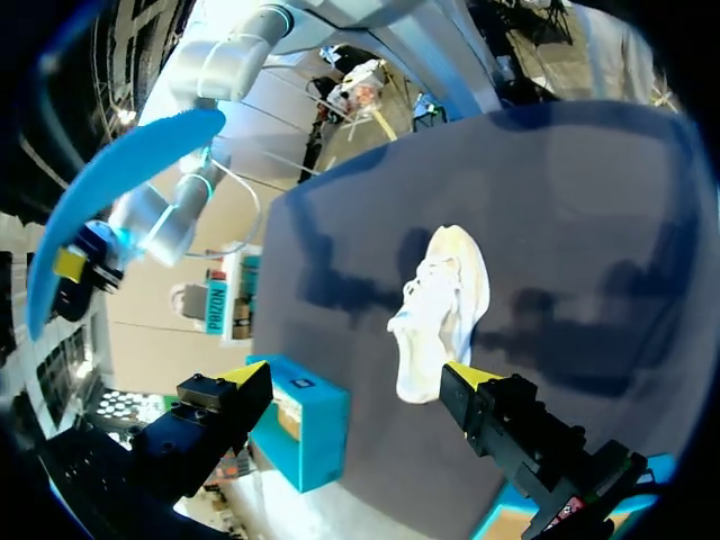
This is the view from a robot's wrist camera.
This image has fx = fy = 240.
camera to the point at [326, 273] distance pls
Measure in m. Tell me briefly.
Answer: The point at [326, 273] is at a depth of 0.653 m.
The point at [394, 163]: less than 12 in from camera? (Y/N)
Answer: N
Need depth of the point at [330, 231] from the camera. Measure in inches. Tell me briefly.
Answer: Looking through the camera, the point at [330, 231] is about 26.4 in away.
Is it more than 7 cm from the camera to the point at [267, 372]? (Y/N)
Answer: Y
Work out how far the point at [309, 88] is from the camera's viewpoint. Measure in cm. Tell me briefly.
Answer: In this image, the depth of the point at [309, 88] is roughly 209.3 cm.
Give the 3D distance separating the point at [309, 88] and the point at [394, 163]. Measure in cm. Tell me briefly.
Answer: Straight-line distance, the point at [309, 88] to the point at [394, 163]: 254.7 cm.
